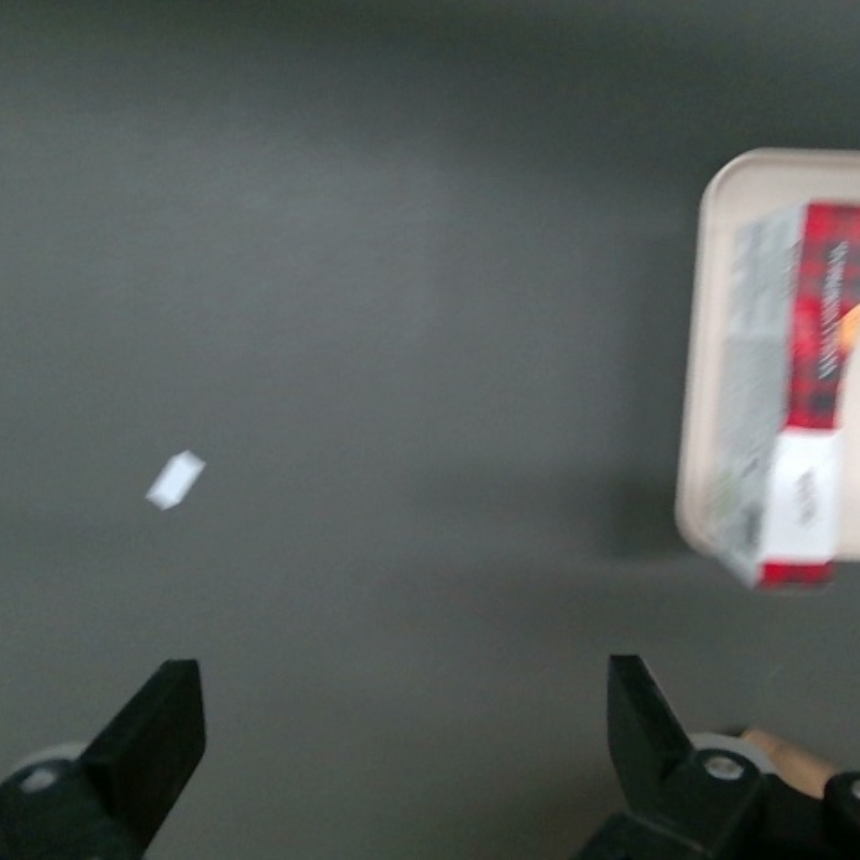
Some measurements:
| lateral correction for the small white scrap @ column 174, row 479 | Left 179 millimetres |
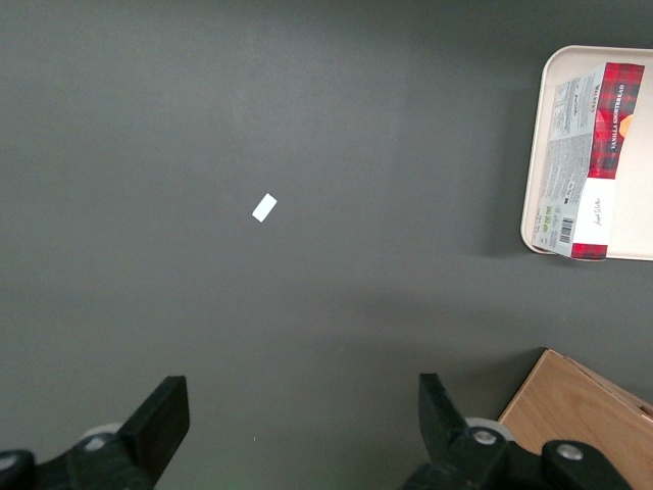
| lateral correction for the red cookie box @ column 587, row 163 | Right 292 millimetres |
